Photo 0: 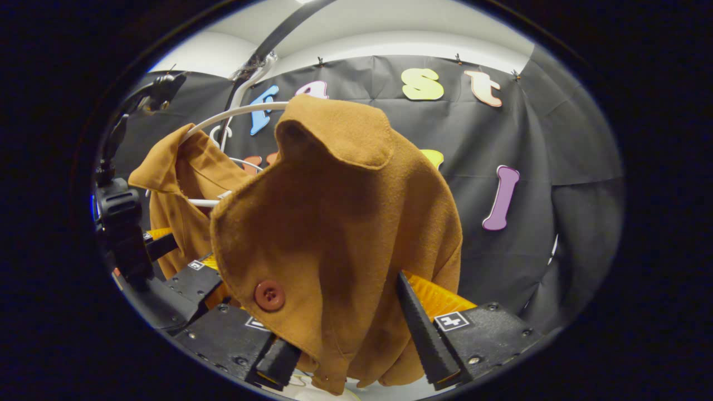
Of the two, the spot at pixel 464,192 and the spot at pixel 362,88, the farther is the spot at pixel 362,88.
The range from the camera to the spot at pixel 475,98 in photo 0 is 537 mm.
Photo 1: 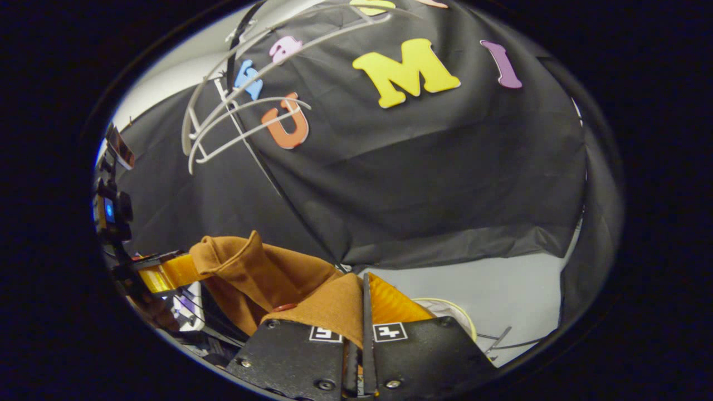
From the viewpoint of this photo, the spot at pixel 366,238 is 1064 mm away.
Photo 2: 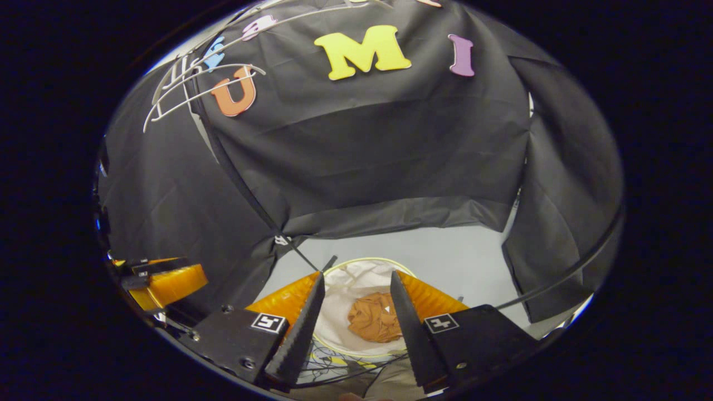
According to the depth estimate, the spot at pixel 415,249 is 1112 mm from the camera.
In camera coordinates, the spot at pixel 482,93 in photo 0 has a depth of 520 mm.
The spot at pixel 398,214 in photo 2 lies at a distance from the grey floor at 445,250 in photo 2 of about 439 mm.
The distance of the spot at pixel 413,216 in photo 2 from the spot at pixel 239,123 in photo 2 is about 1227 mm.
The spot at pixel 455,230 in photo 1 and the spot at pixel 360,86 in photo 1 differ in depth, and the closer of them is the spot at pixel 360,86 in photo 1.
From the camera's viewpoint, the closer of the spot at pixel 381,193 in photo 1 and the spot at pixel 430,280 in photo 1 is the spot at pixel 381,193 in photo 1.
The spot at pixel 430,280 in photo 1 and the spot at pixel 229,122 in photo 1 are 1587 mm apart.
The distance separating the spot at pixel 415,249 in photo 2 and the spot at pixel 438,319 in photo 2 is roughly 1134 mm.
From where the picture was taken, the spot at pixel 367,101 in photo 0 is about 676 mm away.
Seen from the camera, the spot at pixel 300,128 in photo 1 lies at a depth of 734 mm.
